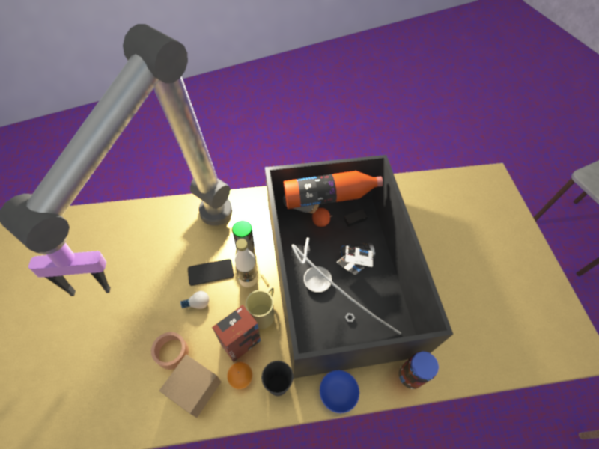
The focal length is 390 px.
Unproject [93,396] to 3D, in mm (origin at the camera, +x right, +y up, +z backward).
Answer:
(-563, -471, -1075)

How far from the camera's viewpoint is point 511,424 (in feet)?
5.927

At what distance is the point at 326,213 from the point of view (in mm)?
1345

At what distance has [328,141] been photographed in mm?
2729

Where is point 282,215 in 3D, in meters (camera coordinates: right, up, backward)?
(-0.060, 0.031, -1.407)

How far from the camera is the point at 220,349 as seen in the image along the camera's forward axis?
1.153 m

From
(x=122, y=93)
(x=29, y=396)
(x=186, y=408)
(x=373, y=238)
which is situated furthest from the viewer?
(x=373, y=238)

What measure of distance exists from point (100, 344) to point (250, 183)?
1.518 meters

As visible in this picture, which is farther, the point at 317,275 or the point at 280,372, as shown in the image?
the point at 317,275

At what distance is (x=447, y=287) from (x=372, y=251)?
272mm

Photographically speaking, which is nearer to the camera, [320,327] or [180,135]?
[180,135]

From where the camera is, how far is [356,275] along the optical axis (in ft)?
4.230

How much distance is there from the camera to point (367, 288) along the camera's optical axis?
126.6 cm

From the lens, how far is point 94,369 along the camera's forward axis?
3.649 feet

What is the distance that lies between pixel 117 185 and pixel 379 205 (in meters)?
1.813

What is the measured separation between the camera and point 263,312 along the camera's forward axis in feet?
3.977

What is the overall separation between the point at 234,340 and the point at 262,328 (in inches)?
7.37
